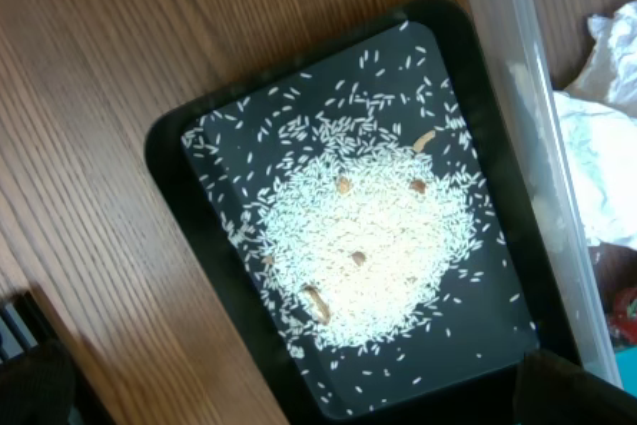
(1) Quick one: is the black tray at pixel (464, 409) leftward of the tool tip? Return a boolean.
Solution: false
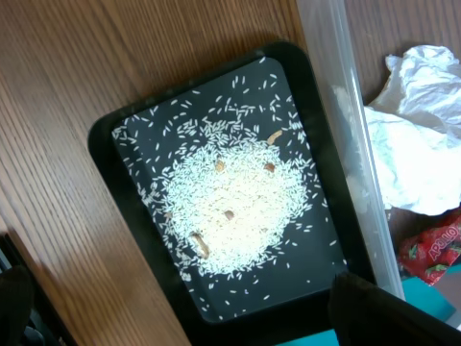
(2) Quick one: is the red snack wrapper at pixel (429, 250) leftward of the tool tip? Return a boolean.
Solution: false
